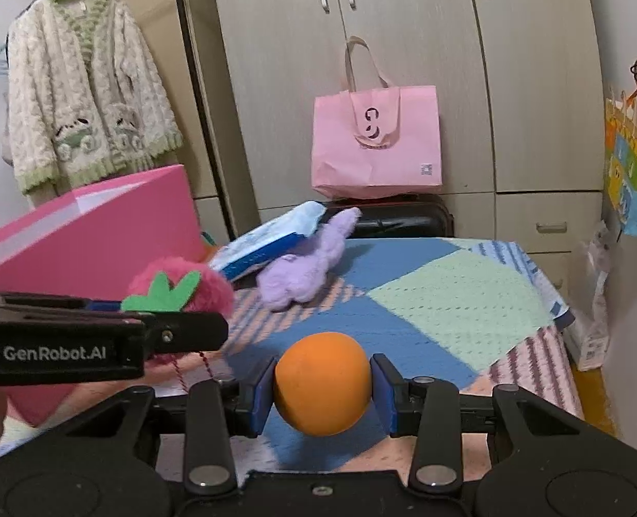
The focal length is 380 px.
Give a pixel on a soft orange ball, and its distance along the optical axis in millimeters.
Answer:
(322, 391), 121 millimeters

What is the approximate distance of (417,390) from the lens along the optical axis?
0.103 meters

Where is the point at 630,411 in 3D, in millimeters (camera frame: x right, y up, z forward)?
(778, -367, 663)

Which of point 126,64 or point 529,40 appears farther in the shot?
point 126,64

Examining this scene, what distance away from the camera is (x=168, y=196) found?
0.368m

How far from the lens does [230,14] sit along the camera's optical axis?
0.931 m

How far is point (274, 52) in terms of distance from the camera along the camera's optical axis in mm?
955

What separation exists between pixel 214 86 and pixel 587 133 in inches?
46.42

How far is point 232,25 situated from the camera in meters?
0.946

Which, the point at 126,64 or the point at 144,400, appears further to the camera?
the point at 126,64

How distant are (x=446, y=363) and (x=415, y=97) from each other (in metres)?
0.793

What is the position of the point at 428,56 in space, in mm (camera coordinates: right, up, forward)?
(280, 522, 866)

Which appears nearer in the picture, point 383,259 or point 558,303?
point 383,259

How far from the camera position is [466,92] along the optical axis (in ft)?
2.888

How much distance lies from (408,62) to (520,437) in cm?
100.7

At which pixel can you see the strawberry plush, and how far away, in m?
[184,284], 0.172 m

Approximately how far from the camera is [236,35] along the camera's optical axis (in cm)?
95.7

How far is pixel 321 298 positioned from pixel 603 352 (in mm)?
1064

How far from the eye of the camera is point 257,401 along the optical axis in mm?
105
